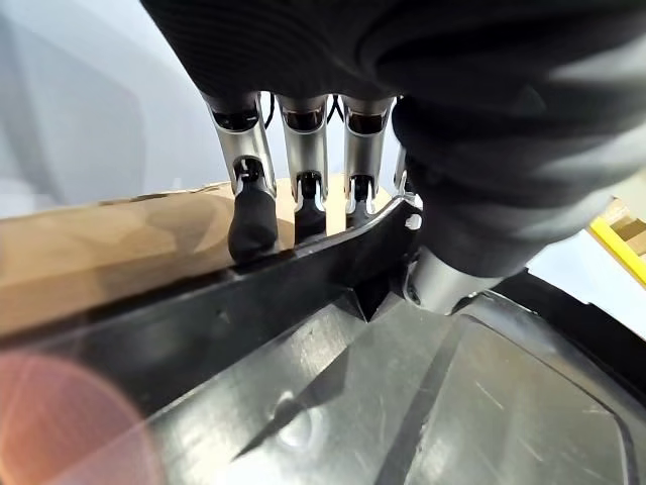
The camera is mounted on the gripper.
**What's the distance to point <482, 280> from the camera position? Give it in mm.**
Around 118 mm

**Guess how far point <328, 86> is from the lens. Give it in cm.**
Around 9.2 cm

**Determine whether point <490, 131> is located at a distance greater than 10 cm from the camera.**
No

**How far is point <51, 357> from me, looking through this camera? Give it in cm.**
Around 10.4 cm

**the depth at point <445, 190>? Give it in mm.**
Around 87 mm

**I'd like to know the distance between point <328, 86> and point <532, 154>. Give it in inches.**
Around 2.3 in

